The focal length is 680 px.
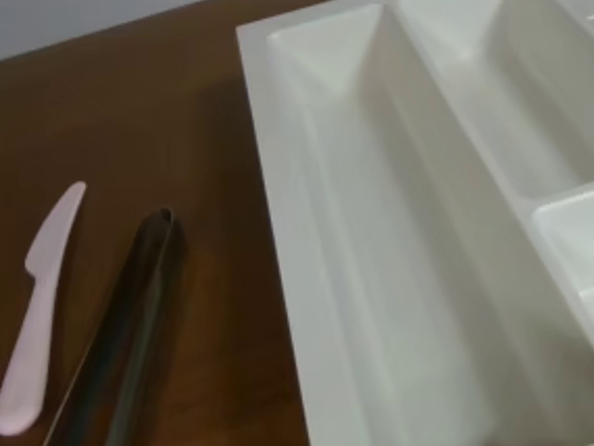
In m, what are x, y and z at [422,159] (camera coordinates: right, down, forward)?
(0.066, -0.033, 0.350)

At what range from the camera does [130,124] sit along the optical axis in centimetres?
46.6

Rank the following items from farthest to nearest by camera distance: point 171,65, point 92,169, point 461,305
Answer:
1. point 171,65
2. point 92,169
3. point 461,305

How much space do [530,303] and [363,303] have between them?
83 millimetres

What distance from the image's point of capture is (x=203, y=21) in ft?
1.824

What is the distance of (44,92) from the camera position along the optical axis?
532 mm

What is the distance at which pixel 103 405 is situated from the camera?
0.968 feet

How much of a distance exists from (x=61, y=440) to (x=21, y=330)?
2.95 inches

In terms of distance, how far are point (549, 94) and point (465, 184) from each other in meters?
0.110

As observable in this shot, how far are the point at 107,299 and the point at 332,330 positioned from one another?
15.8 cm

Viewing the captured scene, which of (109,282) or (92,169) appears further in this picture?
(92,169)

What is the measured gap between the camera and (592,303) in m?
0.261

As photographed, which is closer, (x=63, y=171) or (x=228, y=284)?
(x=228, y=284)

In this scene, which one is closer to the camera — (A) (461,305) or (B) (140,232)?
(A) (461,305)

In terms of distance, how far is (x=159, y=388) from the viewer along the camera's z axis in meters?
0.294

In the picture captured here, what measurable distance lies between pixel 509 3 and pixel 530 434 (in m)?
0.267

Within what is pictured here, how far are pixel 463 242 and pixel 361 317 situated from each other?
0.058 meters

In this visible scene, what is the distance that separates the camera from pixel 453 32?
1.336 feet

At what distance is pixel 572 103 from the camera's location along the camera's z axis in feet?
1.120

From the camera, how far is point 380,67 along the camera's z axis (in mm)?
399

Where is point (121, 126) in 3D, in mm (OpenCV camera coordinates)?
(-113, -63, 466)

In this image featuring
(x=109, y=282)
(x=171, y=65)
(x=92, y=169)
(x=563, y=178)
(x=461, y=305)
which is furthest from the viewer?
(x=171, y=65)

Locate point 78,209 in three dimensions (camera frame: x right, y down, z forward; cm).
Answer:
(-12.3, -0.7, 40.7)
